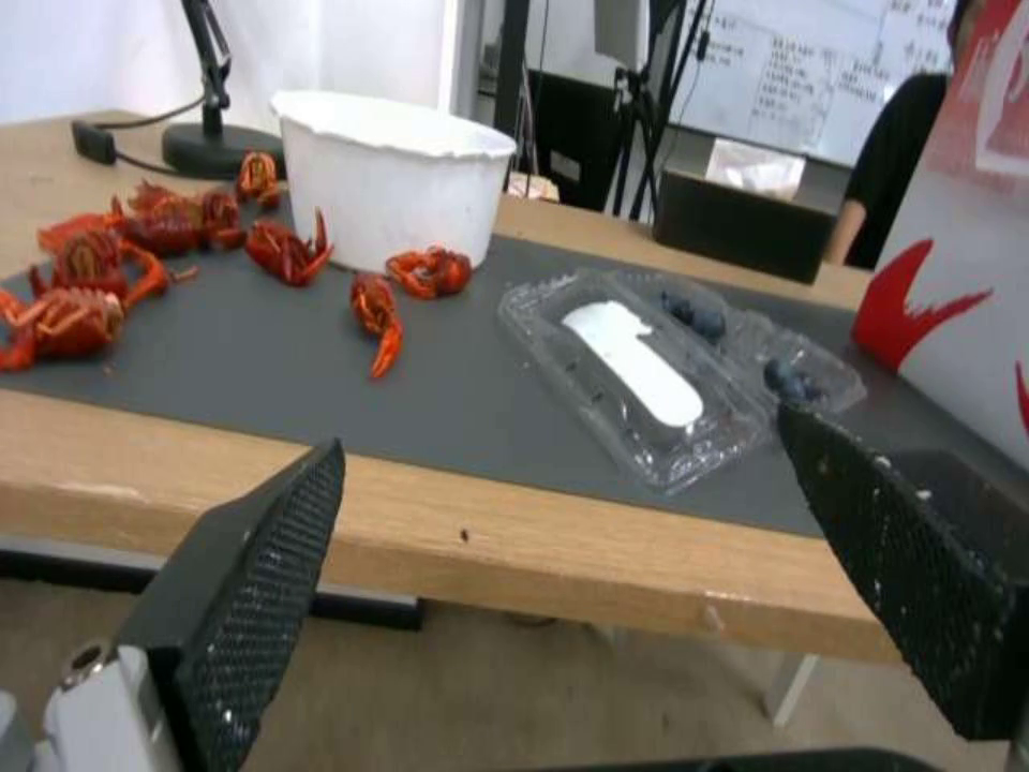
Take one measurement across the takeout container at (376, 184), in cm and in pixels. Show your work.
Real span ≈ 18.1 cm
Opposite edges: (288, 172), (497, 202)
Apparent span = √((497 - 288)² + (202 - 172)²) = 211 px
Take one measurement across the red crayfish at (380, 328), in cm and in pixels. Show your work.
Real span ≈ 6.1 cm
Opposite edges: (364, 274), (391, 365)
Apparent span = √((391 - 364)² + (365 - 274)²) = 95 px
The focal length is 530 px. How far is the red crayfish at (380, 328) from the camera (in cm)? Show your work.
Distance from the camera = focal length · real span / apparent span = 530 · 6.1 / 95 = 34.0 cm
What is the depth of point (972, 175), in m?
0.43
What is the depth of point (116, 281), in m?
0.33
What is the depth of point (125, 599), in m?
1.10
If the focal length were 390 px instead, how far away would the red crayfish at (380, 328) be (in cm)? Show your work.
Distance from the camera = focal length · real span / apparent span = 390 · 6.1 / 95 = 25.0 cm
